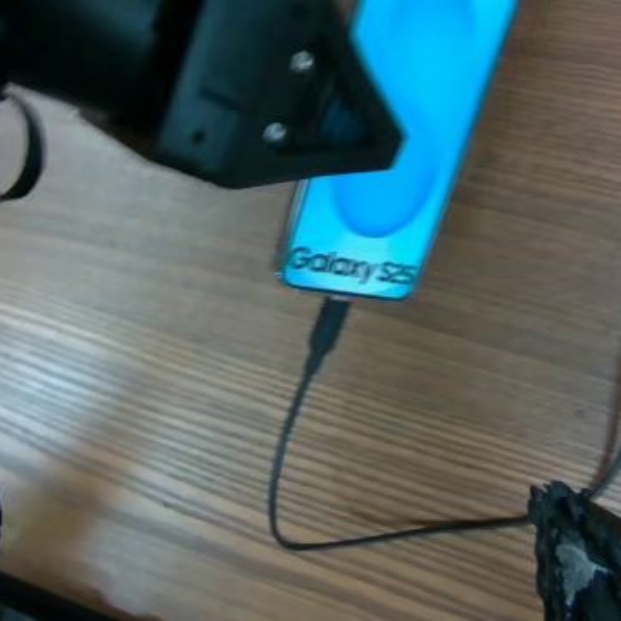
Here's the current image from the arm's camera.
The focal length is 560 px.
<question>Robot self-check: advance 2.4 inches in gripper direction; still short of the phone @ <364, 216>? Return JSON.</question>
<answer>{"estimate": true}</answer>
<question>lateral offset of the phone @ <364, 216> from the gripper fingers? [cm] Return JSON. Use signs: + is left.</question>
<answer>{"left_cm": -3.6}</answer>
